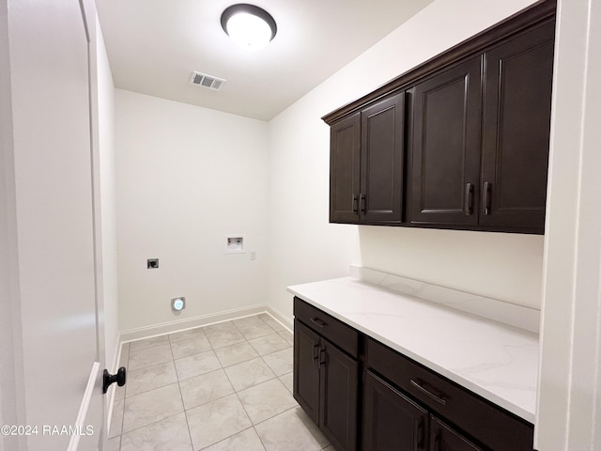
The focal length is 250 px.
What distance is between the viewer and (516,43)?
104 cm

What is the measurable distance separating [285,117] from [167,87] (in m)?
1.35

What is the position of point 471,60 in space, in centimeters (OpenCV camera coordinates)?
(80, -77, 118)

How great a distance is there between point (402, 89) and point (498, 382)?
147cm

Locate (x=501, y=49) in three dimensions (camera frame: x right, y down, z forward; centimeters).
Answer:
(86, -75, 108)

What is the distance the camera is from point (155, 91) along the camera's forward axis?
2.79 m

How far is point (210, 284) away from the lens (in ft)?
11.0

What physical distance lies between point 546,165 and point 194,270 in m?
3.32

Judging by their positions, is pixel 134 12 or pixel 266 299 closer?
pixel 134 12

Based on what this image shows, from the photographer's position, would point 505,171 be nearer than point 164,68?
Yes

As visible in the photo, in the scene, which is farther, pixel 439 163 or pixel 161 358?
pixel 161 358

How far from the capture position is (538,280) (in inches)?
47.7

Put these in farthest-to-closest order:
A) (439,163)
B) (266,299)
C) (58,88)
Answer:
(266,299) > (439,163) > (58,88)

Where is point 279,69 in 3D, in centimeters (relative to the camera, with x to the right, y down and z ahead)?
(-20, -145, 235)

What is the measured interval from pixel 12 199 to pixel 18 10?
0.23m

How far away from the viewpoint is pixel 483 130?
1.14 m

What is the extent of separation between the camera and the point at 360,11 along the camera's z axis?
1679 millimetres

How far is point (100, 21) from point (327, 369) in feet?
9.13

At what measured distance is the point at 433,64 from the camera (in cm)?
132

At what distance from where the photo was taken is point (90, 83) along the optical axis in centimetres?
76

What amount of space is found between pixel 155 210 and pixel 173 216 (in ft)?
0.66

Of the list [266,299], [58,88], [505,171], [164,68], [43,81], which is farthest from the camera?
[266,299]

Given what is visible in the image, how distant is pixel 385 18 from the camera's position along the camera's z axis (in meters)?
1.74
